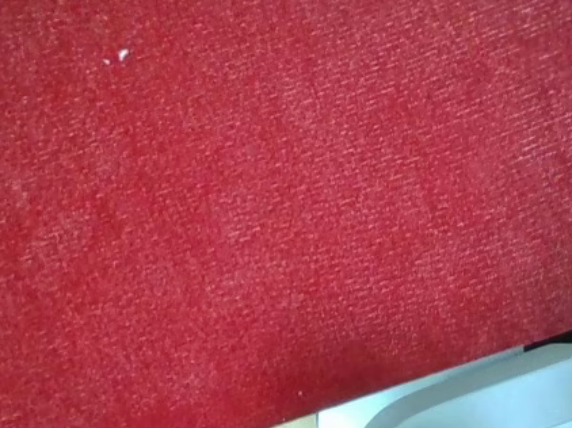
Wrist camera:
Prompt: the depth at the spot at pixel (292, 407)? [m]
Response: 0.285 m

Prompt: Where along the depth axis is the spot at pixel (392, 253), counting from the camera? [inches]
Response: 11.2 in

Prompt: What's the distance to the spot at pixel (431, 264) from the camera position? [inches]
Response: 11.3 in

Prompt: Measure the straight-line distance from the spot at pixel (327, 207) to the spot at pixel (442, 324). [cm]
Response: 5.8 cm

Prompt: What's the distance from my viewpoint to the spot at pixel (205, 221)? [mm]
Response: 279 mm

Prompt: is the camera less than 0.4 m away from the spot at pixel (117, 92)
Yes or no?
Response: yes

